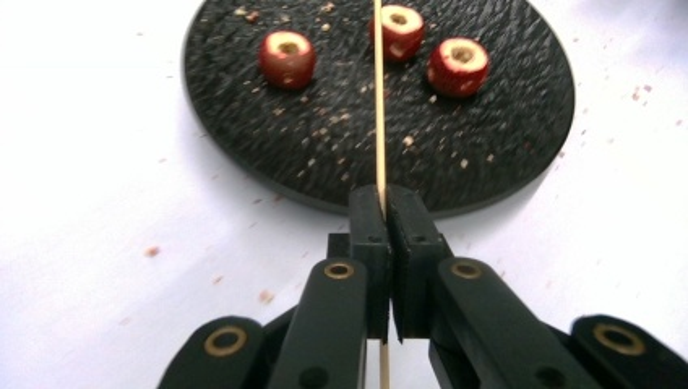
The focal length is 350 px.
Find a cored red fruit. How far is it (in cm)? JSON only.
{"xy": [288, 52], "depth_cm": 18.2}
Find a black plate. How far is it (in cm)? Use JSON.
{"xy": [489, 138], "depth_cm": 17.7}
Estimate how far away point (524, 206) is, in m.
0.176
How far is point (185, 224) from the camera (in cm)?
16.0
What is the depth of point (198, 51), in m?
0.182
